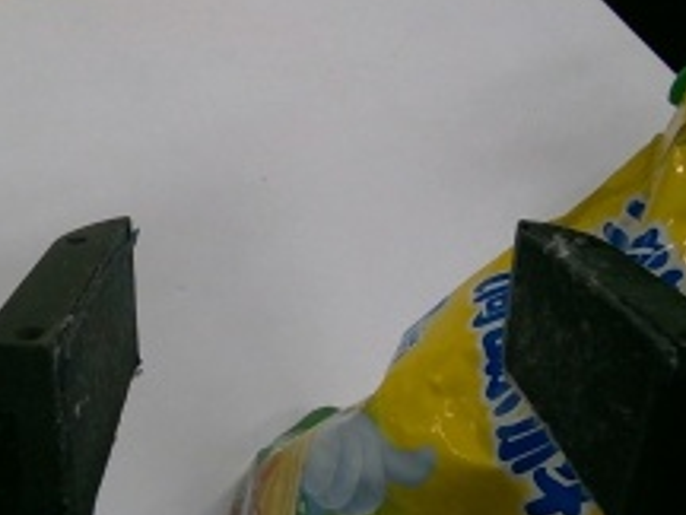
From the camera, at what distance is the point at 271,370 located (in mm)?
259

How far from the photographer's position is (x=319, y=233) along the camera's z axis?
311 mm

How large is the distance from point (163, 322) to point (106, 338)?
16.3cm

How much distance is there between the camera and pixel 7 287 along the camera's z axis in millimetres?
222

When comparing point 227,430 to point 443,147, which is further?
point 443,147

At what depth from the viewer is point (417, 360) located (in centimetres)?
16.6

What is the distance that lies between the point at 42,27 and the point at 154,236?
11.6 centimetres

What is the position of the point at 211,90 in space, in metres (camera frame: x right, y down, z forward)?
(-0.064, -0.080, 0.326)

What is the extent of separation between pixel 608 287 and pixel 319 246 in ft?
0.738

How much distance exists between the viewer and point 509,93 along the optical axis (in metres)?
0.461

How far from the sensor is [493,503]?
0.140 meters

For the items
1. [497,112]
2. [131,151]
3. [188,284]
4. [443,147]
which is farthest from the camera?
[497,112]

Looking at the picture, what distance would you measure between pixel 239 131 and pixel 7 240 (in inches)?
4.93

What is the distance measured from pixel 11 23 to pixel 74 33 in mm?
28

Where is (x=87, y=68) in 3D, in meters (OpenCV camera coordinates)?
(-0.114, -0.084, 0.293)

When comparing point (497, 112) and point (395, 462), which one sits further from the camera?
point (497, 112)

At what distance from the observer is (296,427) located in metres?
0.247

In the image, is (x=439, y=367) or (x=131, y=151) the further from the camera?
(x=131, y=151)

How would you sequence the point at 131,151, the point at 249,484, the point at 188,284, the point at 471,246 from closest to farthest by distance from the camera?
the point at 249,484, the point at 188,284, the point at 131,151, the point at 471,246

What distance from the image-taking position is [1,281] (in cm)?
22.2

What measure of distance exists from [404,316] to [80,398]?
24.1 cm

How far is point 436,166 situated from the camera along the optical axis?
380mm

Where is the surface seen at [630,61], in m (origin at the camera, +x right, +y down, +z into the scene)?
(0.225, -0.155, 0.579)
